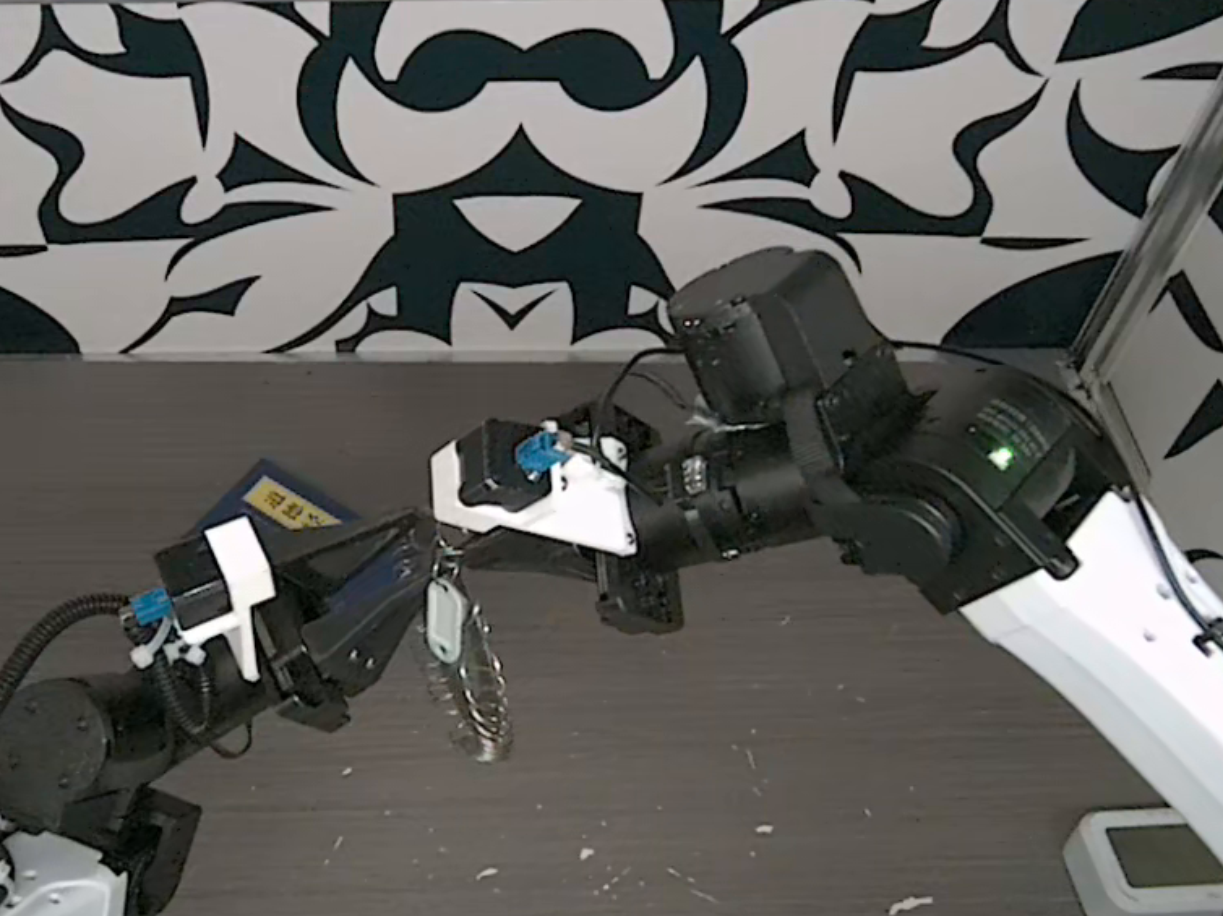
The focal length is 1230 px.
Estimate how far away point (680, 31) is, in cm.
101.5
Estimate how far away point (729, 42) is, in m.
1.02
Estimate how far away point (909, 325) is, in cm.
125.1
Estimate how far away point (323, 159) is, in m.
1.10
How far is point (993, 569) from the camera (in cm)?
43.7
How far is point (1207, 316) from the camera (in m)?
1.11
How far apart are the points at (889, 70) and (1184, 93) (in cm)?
25.2
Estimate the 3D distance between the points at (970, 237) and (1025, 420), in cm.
80.7
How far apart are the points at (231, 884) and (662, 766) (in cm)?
33.7
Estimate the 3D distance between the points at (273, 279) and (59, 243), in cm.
20.3
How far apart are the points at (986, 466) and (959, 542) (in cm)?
2.9
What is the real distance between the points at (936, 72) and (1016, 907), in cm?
67.0
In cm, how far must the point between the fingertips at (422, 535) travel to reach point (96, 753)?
19.0
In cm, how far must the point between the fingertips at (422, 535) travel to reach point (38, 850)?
24.2
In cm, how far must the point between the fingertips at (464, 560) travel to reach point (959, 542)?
25.3
